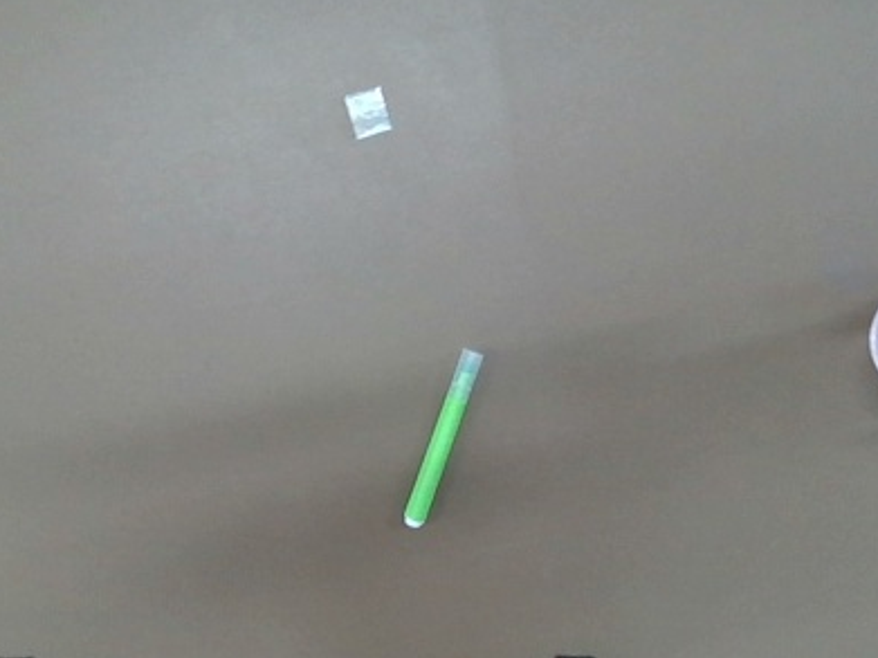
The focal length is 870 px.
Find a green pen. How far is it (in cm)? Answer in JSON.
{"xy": [447, 425], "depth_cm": 60.7}
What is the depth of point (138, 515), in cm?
62.2
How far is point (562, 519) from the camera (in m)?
0.630
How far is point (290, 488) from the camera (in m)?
0.622
